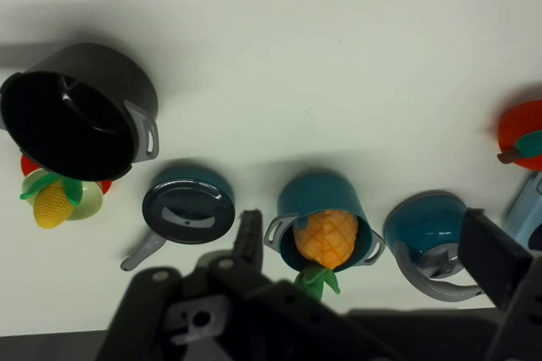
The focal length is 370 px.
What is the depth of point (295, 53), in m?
0.388
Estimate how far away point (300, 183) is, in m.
0.466
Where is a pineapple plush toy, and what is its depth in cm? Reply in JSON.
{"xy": [325, 230], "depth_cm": 42.9}
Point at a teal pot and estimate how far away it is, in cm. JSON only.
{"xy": [422, 226], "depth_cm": 49.4}
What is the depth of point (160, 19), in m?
0.358
